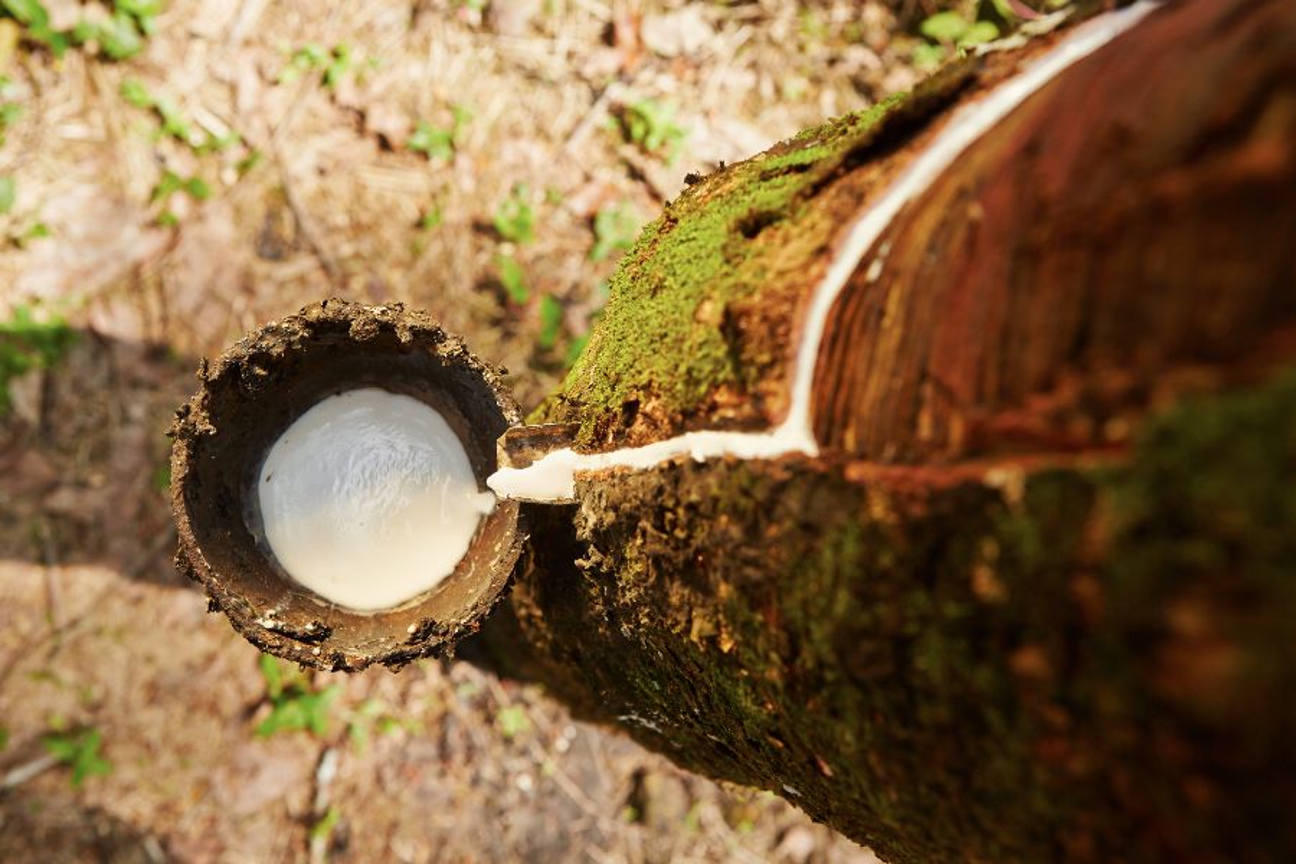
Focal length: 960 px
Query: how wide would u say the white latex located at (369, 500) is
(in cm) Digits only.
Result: 8.5
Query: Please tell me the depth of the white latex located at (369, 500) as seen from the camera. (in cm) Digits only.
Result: 35.0
